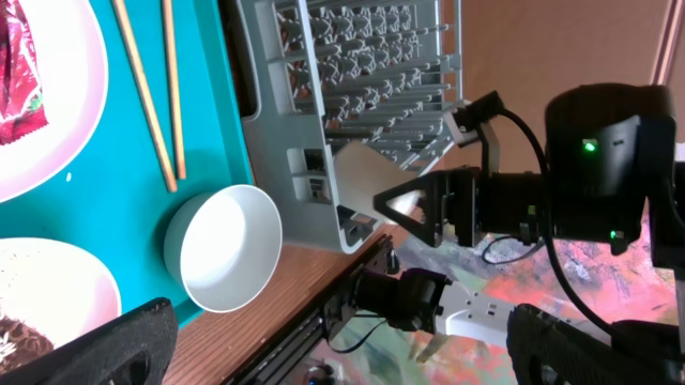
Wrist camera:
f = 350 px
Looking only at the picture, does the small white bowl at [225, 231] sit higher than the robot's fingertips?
Yes.

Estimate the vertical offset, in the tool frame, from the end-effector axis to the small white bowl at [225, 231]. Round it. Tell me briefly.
The gripper should go 5 in down.

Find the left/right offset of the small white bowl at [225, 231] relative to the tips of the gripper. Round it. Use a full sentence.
Compared with the fingertips, the small white bowl at [225, 231] sits off to the side by 5 in to the left.

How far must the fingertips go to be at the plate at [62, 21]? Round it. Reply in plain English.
Straight-line range from the fingertips to the plate at [62, 21]: 11 in.

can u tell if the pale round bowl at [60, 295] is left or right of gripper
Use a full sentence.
With the gripper as reference, the pale round bowl at [60, 295] sits to the left.

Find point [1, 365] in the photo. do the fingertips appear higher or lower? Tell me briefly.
In the photo, the fingertips appear higher than point [1, 365].

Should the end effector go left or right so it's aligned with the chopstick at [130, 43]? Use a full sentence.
In the photo, the chopstick at [130, 43] is found to the left of the gripper.

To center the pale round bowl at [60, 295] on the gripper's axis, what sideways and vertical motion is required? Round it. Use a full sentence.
Move the gripper 8 in to the left and 4 in down.

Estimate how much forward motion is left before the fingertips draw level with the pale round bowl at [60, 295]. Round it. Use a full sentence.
Only counting the approach direction, the pale round bowl at [60, 295] is forward of the fingertip plane by 4 in.

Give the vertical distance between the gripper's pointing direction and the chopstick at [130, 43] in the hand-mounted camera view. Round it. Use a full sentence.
The TCP, moving up or down in the tool frame to center on the chopstick at [130, 43], needs to go 2 in up.

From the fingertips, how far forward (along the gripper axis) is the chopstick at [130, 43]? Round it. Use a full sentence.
The remaining forward travel before the fingers are even with the chopstick at [130, 43] is 9 in.

